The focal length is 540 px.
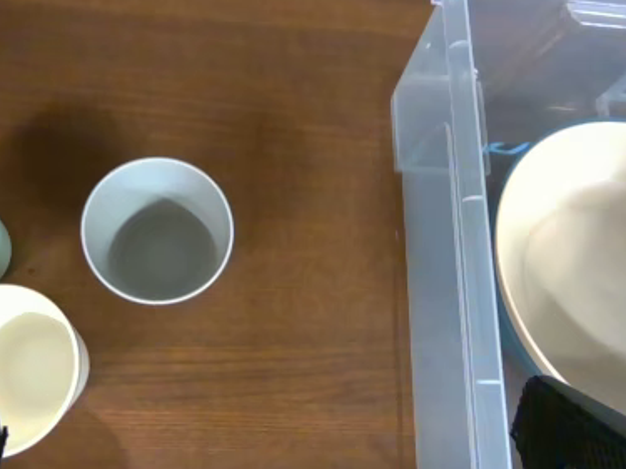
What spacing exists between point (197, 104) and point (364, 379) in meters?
0.22

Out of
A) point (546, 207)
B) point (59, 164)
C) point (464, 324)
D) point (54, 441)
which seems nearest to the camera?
point (464, 324)

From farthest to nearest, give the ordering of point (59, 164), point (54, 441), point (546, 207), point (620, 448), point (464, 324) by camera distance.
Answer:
point (546, 207) → point (59, 164) → point (54, 441) → point (464, 324) → point (620, 448)

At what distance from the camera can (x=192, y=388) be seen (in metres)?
0.34

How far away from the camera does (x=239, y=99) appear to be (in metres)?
0.39

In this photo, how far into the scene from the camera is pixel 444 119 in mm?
279

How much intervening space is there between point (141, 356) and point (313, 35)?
0.27m

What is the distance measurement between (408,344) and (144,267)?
0.18 m

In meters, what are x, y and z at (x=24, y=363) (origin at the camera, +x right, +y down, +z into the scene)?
(-0.173, 0.077, 0.311)

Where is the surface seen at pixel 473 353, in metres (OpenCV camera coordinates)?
(0.068, 0.051, 0.242)

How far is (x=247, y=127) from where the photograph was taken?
0.39 metres

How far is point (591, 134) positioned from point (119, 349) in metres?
0.34

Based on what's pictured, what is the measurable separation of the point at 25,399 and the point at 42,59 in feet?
0.76

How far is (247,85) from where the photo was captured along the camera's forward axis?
39.3 centimetres

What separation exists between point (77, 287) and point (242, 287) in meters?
0.11

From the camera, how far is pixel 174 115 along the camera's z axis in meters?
0.38

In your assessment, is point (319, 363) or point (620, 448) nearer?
point (620, 448)

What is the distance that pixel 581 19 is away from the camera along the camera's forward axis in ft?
1.14

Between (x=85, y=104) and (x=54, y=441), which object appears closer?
(x=54, y=441)

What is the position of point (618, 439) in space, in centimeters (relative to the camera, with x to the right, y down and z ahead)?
(4.0, 2.7, 7.5)

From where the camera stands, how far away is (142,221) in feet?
1.14

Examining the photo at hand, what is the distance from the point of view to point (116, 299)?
338 mm

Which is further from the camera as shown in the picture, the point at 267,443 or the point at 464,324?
the point at 267,443
